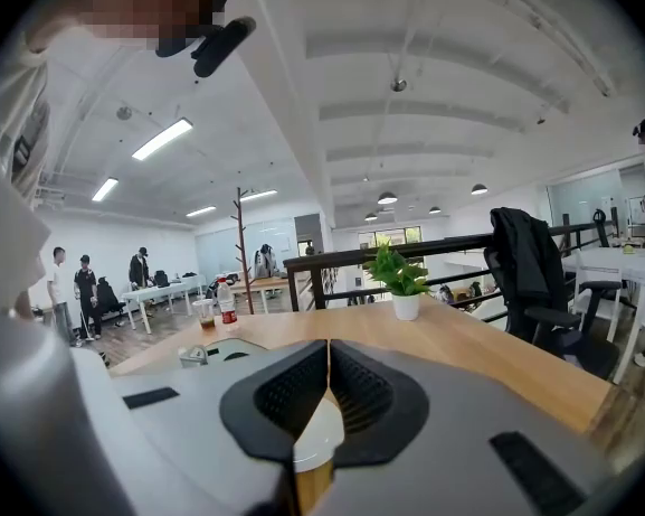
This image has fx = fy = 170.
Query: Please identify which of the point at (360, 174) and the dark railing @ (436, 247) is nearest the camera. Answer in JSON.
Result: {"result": "dark railing @ (436, 247)"}
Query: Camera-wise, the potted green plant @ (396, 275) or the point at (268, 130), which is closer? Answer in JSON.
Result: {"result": "potted green plant @ (396, 275)"}
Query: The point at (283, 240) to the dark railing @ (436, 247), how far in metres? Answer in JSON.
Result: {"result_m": 5.36}
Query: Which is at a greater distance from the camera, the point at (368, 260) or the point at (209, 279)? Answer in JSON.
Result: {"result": "point at (209, 279)"}
